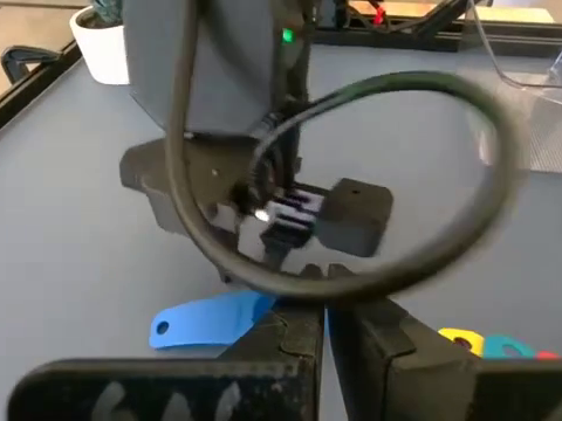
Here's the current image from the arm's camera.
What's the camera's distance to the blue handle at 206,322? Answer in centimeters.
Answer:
I'd estimate 27.0 cm.
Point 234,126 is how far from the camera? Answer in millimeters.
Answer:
The depth is 153 mm.
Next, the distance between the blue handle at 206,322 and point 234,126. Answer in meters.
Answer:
Around 0.166 m, point to point.
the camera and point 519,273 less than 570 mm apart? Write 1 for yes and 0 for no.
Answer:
1
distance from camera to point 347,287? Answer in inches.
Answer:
Approximately 3.3 in.
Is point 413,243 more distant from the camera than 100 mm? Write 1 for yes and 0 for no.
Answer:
1
